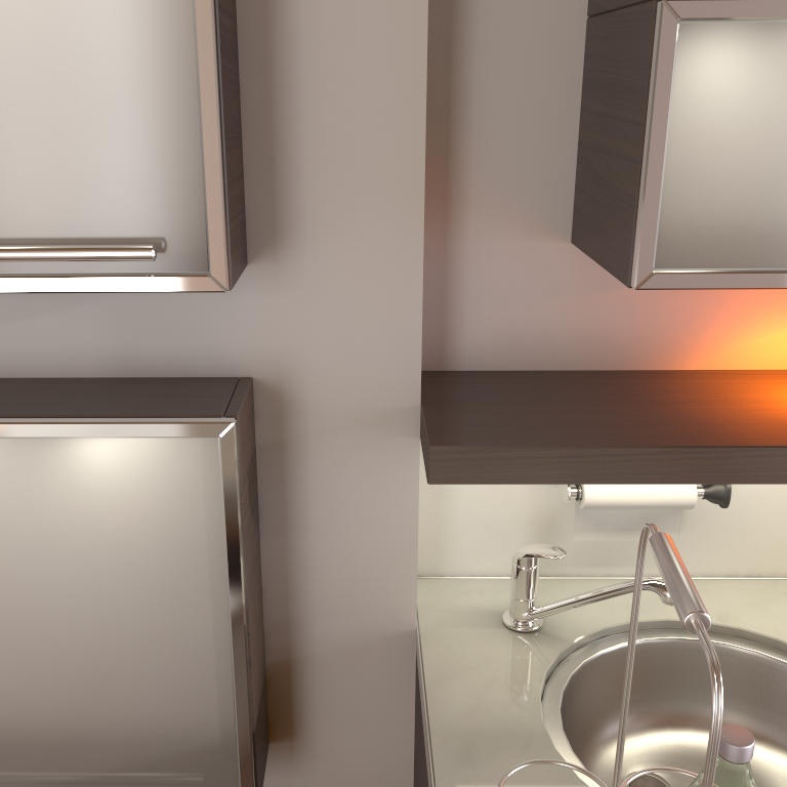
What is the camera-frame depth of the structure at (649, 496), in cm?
137.1
